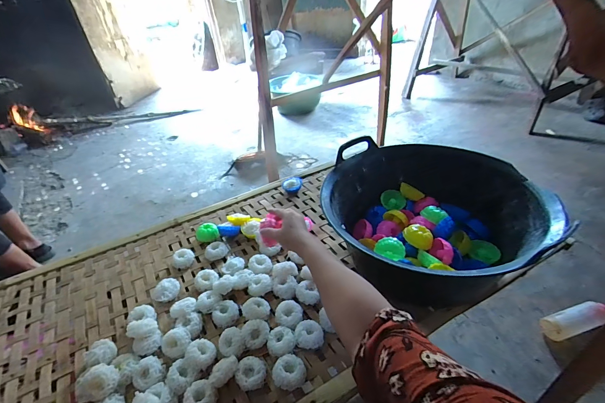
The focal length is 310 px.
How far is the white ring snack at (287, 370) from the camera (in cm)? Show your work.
Edges: (289, 353), (289, 391)
True span ≈ 6.3 cm
Span in pixels = 391 - 353 = 38 px
Distance from the camera = focal length × true span / span in pixels = 310 × 6.3 / 38 = 51.4 cm
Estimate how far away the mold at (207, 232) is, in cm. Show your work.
Edges: (195, 235), (220, 235)
True span ≈ 6.5 cm
Span in pixels = 220 - 195 = 25 px
Distance from the camera = focal length × true span / span in pixels = 310 × 6.5 / 25 = 80.6 cm
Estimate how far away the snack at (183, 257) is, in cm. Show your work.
Edges: (171, 257), (195, 257)
True span ≈ 5.7 cm
Span in pixels = 195 - 171 = 24 px
Distance from the camera = focal length × true span / span in pixels = 310 × 5.7 / 24 = 73.6 cm
